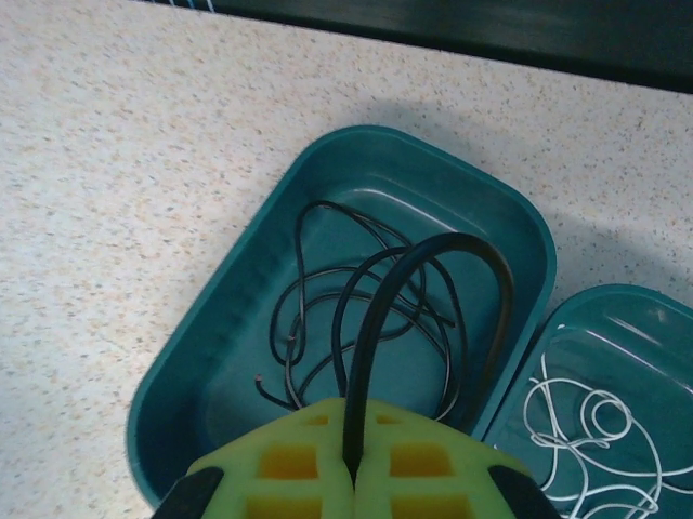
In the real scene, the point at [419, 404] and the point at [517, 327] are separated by 3.3 inches, point to point.
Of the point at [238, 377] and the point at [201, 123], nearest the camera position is the point at [238, 377].
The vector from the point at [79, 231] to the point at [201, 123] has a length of 4.9 inches.
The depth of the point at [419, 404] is 10.8 inches.
